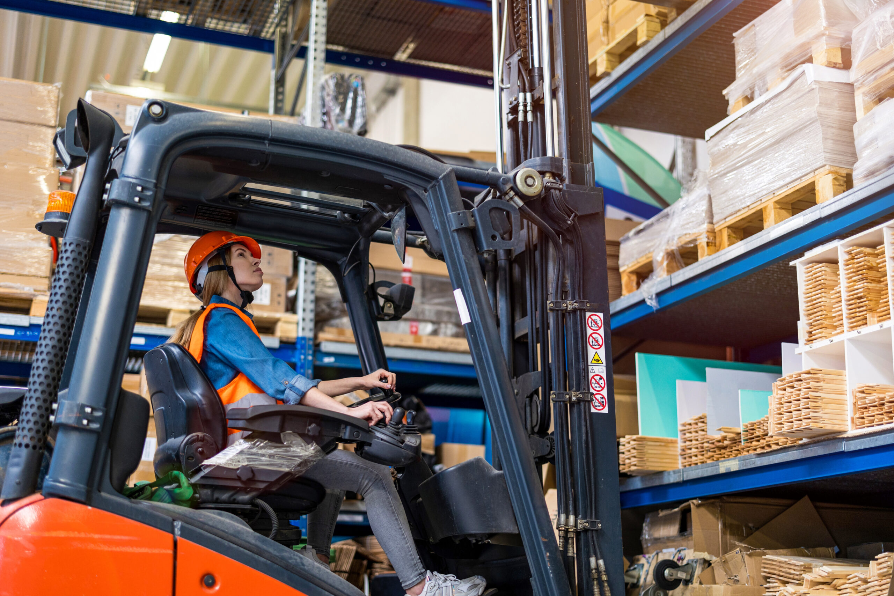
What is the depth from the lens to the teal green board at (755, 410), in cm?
441.8
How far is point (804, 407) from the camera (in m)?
3.715
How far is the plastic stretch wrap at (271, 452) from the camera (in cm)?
273.2
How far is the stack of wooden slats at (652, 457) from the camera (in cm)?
504.3
